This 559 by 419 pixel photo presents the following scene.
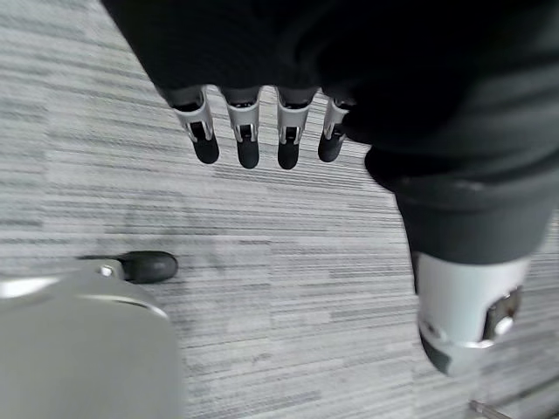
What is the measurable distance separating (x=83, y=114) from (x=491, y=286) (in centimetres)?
68.8

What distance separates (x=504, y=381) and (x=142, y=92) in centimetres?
153.0

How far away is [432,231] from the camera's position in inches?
2.96

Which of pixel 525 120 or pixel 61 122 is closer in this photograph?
pixel 525 120

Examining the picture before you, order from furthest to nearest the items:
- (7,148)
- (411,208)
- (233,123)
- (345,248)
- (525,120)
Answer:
1. (345,248)
2. (7,148)
3. (233,123)
4. (411,208)
5. (525,120)

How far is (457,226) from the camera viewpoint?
0.229 ft

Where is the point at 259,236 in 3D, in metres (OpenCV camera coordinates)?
(-0.061, 0.029, 0.671)

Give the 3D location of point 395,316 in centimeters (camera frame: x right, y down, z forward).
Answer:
(34.1, 28.1, 83.8)

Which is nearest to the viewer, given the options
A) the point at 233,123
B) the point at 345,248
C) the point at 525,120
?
the point at 525,120

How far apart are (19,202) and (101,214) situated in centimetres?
13.2

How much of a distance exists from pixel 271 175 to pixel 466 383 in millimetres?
1012

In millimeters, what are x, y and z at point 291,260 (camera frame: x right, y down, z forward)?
(18, 91, 704)

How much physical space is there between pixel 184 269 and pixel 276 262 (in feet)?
0.715

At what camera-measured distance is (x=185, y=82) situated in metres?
0.086

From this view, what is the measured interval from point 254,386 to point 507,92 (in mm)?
752

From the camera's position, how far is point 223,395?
25.07 inches

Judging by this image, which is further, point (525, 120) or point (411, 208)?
point (411, 208)

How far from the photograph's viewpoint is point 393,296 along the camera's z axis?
835 millimetres

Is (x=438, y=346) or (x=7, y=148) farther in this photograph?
(x=7, y=148)

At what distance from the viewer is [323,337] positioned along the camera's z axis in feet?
2.430

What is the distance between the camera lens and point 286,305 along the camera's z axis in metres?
0.699

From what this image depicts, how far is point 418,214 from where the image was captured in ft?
0.248

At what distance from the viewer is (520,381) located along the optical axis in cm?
109.0
